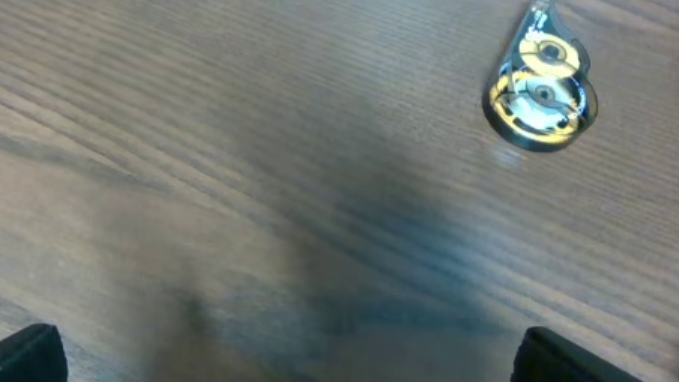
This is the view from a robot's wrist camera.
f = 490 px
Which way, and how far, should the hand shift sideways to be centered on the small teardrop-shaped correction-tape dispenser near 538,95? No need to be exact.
Compared with the fingertips, the small teardrop-shaped correction-tape dispenser near 538,95 sits off to the side by 11 centimetres to the right.
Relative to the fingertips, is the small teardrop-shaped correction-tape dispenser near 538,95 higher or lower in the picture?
The small teardrop-shaped correction-tape dispenser near 538,95 is higher in the picture.
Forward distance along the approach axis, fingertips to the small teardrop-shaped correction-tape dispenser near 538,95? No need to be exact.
The forward distance from the fingertips along the tool axis to the small teardrop-shaped correction-tape dispenser near 538,95 is 14 centimetres.
